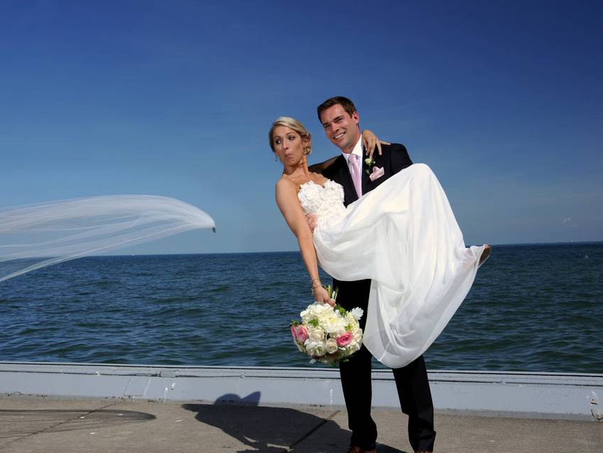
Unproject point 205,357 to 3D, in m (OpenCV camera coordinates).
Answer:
(-1.90, 2.59, 11.59)

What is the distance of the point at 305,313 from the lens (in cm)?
299

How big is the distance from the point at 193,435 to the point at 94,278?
160ft

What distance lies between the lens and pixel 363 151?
3.34 metres

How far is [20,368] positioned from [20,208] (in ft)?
5.66

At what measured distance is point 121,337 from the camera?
1422 centimetres

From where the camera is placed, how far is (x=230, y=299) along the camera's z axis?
81.4 ft

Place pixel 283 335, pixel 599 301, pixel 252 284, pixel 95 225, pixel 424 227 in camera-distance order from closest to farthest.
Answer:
1. pixel 424 227
2. pixel 95 225
3. pixel 283 335
4. pixel 599 301
5. pixel 252 284

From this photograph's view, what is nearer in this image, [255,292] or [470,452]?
[470,452]

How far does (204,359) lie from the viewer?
11.4 m

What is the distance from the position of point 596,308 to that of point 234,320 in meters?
11.6

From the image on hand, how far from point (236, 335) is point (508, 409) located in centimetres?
1090

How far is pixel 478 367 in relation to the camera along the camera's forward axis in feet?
32.8

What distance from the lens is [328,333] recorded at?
9.40ft

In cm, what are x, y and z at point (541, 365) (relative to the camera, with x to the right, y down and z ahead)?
(421, 243, 1012)

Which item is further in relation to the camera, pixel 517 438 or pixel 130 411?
pixel 130 411

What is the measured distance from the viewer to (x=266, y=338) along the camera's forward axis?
1338 cm

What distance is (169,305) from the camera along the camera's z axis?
75.1ft

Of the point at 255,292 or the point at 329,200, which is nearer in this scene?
the point at 329,200

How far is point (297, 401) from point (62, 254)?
1.92m

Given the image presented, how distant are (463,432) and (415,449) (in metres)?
0.61

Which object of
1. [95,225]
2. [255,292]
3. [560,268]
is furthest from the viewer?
[560,268]

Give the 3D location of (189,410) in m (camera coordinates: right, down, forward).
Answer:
(-0.82, 1.35, 4.29)
